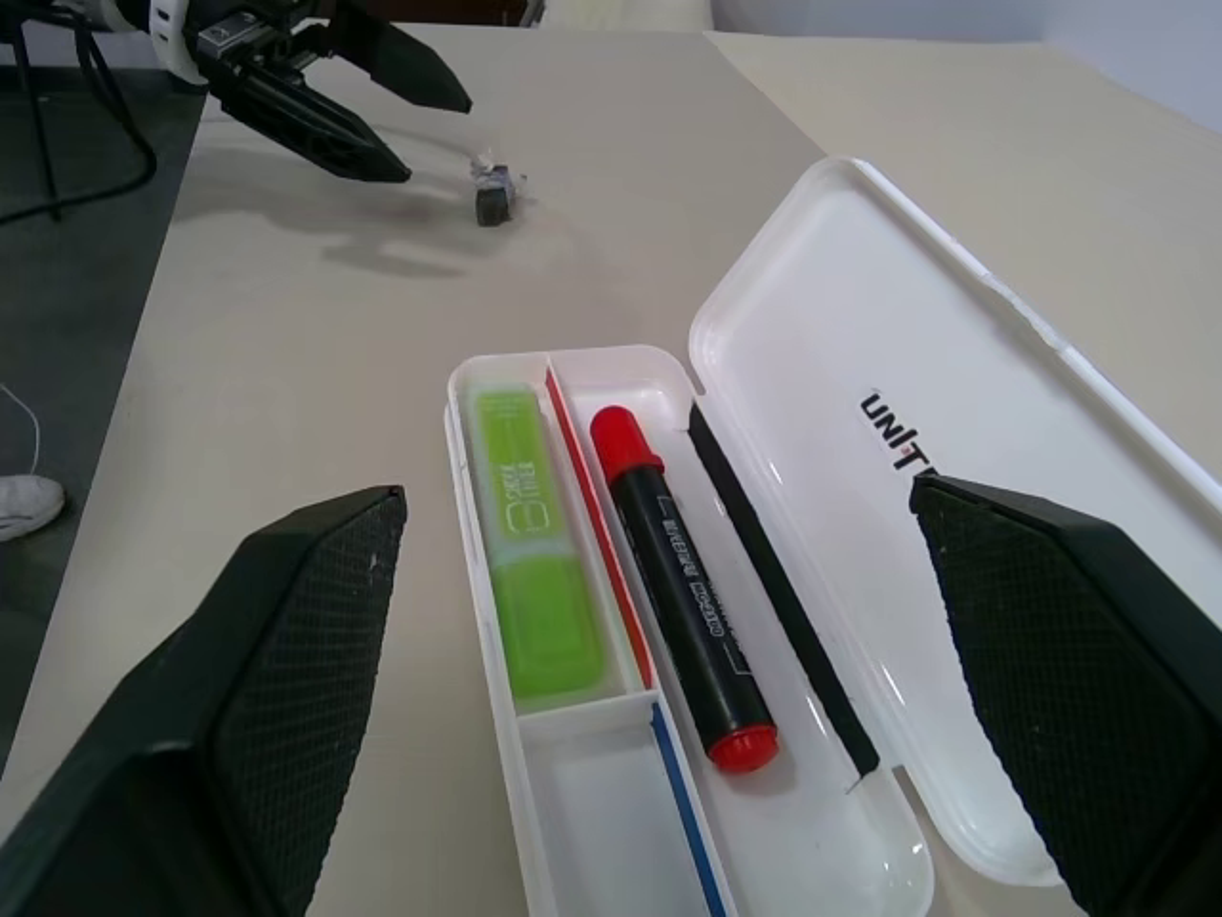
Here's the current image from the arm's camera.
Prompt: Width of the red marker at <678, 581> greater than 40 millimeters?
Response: no

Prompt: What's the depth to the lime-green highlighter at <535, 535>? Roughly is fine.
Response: 22 centimeters.

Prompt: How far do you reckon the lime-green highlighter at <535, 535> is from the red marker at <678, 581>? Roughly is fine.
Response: roughly 4 centimeters

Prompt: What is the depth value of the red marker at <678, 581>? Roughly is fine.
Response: Looks like 22 centimeters.

